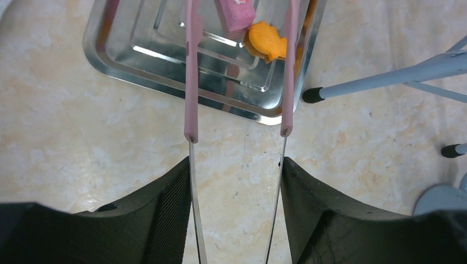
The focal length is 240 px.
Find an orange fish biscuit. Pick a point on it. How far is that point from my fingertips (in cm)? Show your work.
Where the fingertips would meet: at (237, 163), depth ≈ 14.9 cm
Orange fish biscuit: at (270, 44), depth ≈ 29.0 cm
Ahead = object depth - fingertip depth = 29.0 - 14.9 = 14.1 cm
Right of the fingertips ≈ 4.0 cm
Down from the fingertips ≈ -12.7 cm
Total distance = √(ahead² + right² + down²) = √(14.1² + 4.0² + (-12.7)²) = 19.4 cm
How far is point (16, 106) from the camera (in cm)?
25.7
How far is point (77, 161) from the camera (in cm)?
27.0
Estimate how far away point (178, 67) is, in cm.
28.7
